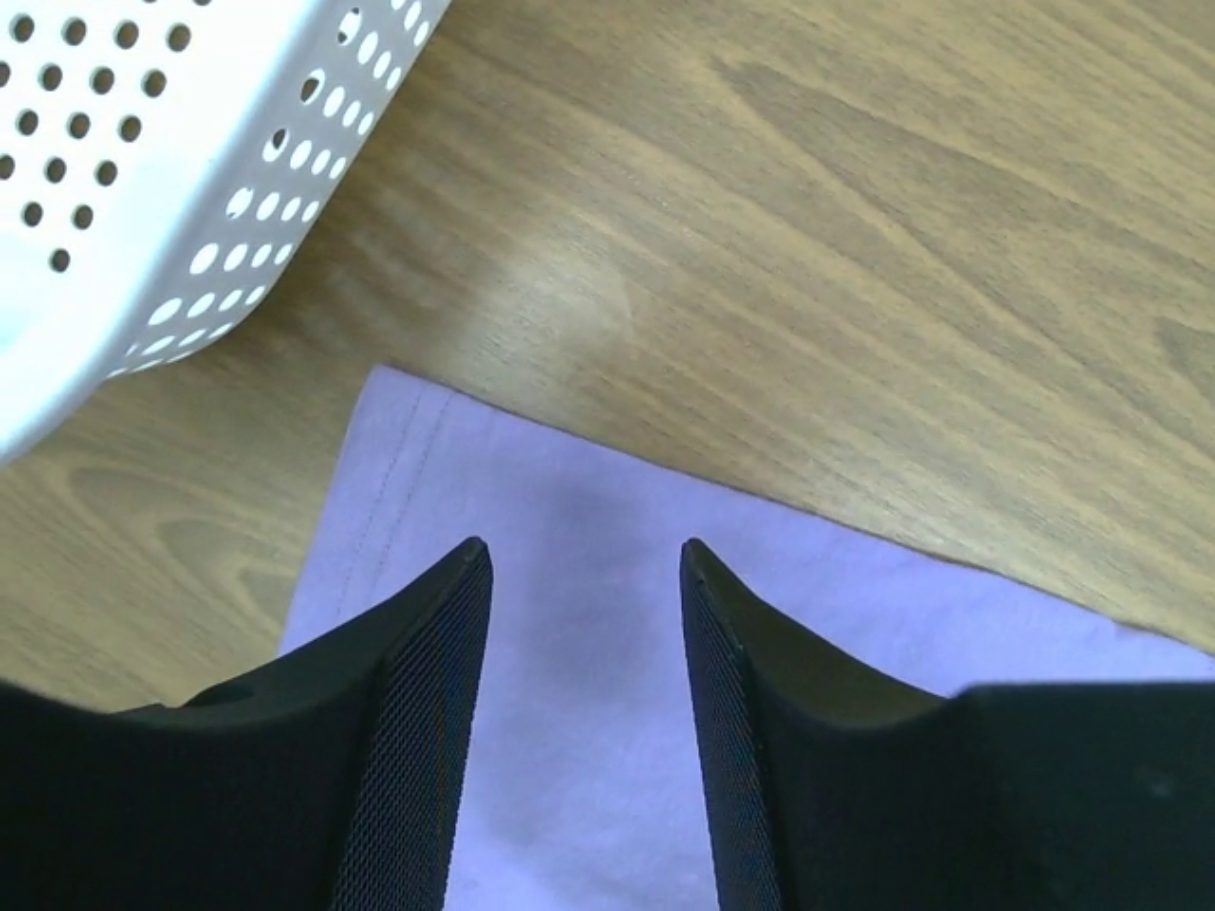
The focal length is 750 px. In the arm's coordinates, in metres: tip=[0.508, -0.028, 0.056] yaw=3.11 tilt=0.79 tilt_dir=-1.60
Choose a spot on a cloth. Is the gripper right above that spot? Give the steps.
Cloth: pixel (583, 798)
Spot straight below the gripper: (587, 527)
Error right in the image: about -0.002 m
Error up in the image: about -0.072 m
Image right, in the arm's axes = (cos(yaw), sin(yaw)) = (cos(3.11), sin(3.11)) = (-1.000, 0.032)
Image up, in the arm's axes = (-sin(yaw), cos(yaw)) = (-0.032, -1.000)
Move = error right * image right + error up * image up = -0.002 * (-1.000, 0.032) + (-0.072) * (-0.032, -1.000) = (0.004, 0.072) m
Target = tip + move = (0.508, -0.028) + (0.004, 0.072) = (0.512, 0.044) m
Distance to move = sqrt(0.004^2 + 0.072^2) = 0.072 m
Lined up (within 0.02 m)? 0.072 >= 0.02, so no
